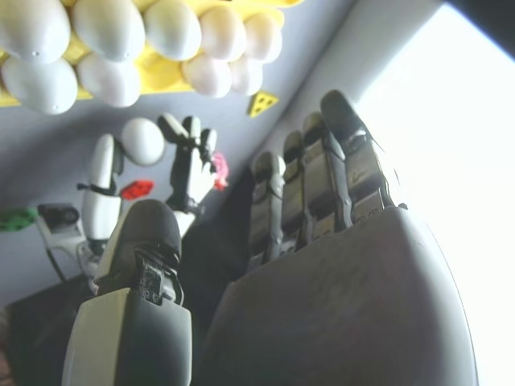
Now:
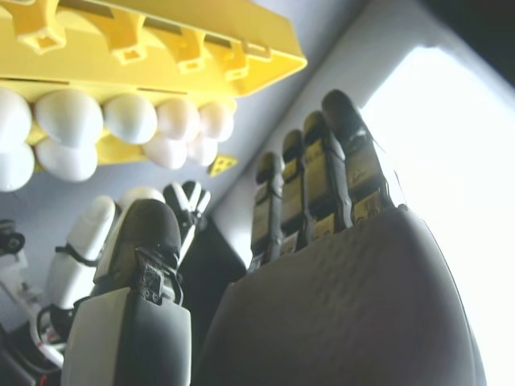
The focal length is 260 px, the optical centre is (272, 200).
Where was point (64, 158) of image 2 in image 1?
[108, 78]
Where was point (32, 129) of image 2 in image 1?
[71, 43]
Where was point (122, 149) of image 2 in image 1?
[165, 77]
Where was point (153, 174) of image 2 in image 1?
[193, 112]
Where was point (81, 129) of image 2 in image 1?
[124, 39]
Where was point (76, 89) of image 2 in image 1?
out of view
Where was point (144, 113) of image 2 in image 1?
[188, 23]
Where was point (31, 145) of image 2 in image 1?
[72, 64]
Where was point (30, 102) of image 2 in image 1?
[67, 6]
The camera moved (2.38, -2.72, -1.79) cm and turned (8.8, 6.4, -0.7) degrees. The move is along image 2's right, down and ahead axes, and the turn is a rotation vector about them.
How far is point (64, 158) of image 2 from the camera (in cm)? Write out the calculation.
Same point in image 1: (108, 78)
Lens distortion: small
Without the rotation = (108, 78) rotated by (-8.8, -6.4, 0.7) degrees = (77, 114)
Parallax in y = 114 - 158 = -44 px
Pixels from centre = 114 - 200 = -86 px
Depth = (focal length * move down - pixels from centre * move ahead) / parallax = (260 * (-2.72) - (-86) * (-1.79)) / (-44) = (-707.2 - 153.94) / (-44) = -861.14 / (-44) = 19.6 cm
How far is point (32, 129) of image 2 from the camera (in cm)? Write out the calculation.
Same point in image 1: (71, 43)
Lens distortion: small
Without the rotation = (71, 43) rotated by (-8.8, -6.4, 0.7) degrees = (41, 79)
Parallax in y = 79 - 129 = -50 px
Pixels from centre = 79 - 200 = -121 px
Depth = (focal length * move down - pixels from centre * move ahead) / parallax = (260 * (-2.72) - (-121) * (-1.79)) / (-50) = (-707.2 - 216.59) / (-50) = -923.79 / (-50) = 18.5 cm
